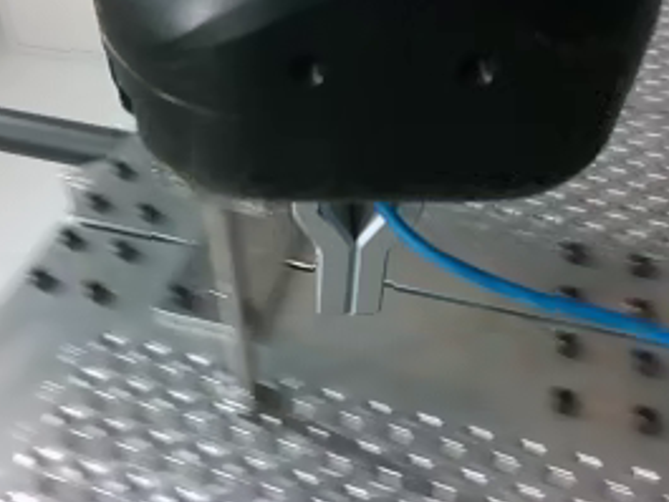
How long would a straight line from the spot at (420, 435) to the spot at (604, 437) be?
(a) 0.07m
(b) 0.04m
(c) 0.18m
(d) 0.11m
a
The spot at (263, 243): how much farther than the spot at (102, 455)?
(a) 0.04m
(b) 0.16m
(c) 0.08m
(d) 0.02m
c
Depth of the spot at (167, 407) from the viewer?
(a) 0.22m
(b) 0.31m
b
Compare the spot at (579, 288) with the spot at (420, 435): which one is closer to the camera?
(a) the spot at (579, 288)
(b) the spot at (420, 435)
b
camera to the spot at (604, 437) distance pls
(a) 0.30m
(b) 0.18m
a
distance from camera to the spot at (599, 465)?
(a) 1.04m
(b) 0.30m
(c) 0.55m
b
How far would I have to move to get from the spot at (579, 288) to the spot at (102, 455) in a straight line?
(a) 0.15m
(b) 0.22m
b
